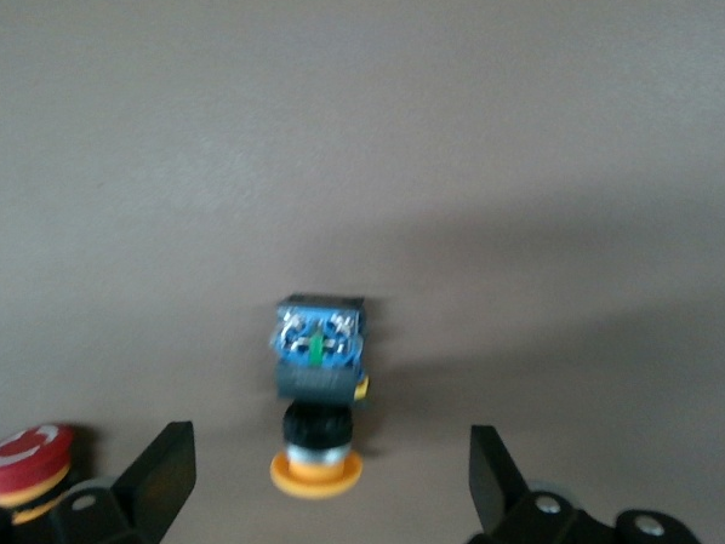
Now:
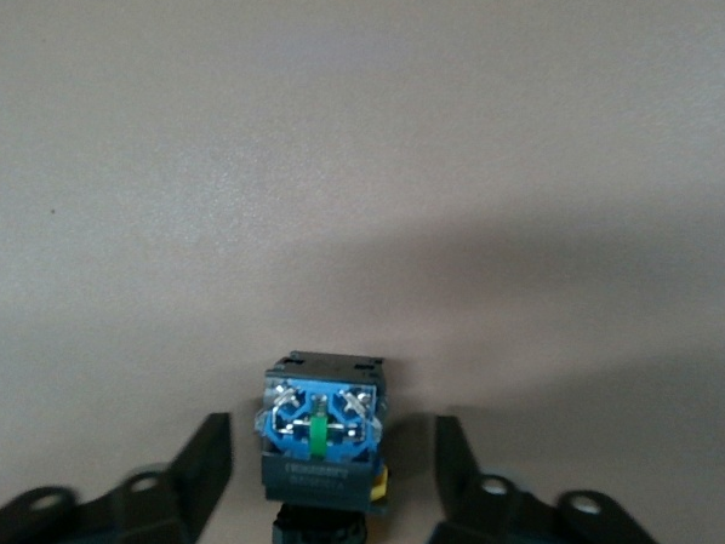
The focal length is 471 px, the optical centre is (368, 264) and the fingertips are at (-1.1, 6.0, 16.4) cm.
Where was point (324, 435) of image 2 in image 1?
[320, 350]
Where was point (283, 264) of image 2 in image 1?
[287, 225]
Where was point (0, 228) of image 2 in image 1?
[55, 199]
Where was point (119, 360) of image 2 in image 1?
[156, 302]
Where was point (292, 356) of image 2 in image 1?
[295, 296]
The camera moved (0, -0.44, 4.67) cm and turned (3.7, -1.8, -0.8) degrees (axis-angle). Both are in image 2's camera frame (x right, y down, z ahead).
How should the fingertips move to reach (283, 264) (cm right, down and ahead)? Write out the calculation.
Same point in image 1: (287, 225)
Lens distortion: small
With the camera's turn undone = (287, 225) rotated by (-3.7, 1.8, 0.8) degrees = (303, 255)
Shift in x = 303 - 283 = 20 px
Pixels from centre = 303 - 368 = -65 px
Depth = (focal length · move right - pixels from centre · move ahead) / shift = (471 · 0 - (-65) · 4.67) / 20 = (0 - (-303.55)) / 20 = 303.55 / 20 = 15.2 cm
Right of the camera = (x - centre x) · depth / focal length = (283 - 368) · 15.2 / 471 = -2.7 cm
Down from the camera = (y - centre y) · depth / focal length = (264 - 264) · 15.2 / 471 = 0.0 cm
Offset = (right, down, depth) - fingertips = (-2.7, 0.0, 15.2) - (-1.1, 6.0, 16.4) = (-1.6, -6.0, -1.2) cm
Between the fingers? no
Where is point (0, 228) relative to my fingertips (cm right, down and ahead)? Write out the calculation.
Same point in image 1: (55, 199)
Lens distortion: small
With the camera's turn undone = (55, 199) rotated by (-3.7, 1.8, 0.8) degrees = (79, 227)
Shift in x = 79 - 0 = 79 px
Pixels from centre = 79 - 368 = -289 px
Depth = (focal length · move right - pixels from centre · move ahead) / shift = (471 · 0 - (-289) · 4.67) / 79 = (0 - (-1349.63)) / 79 = 1349.63 / 79 = 17.1 cm
Right of the camera = (x - centre x) · depth / focal length = (0 - 368) · 17.1 / 471 = -13.4 cm
Down from the camera = (y - centre y) · depth / focal length = (228 - 264) · 17.1 / 471 = -1.3 cm
Offset = (right, down, depth) - fingertips = (-13.4, -1.3, 17.1) - (-1.1, 6.0, 16.4) = (-12.3, -7.3, 0.7) cm
Between the fingers? no
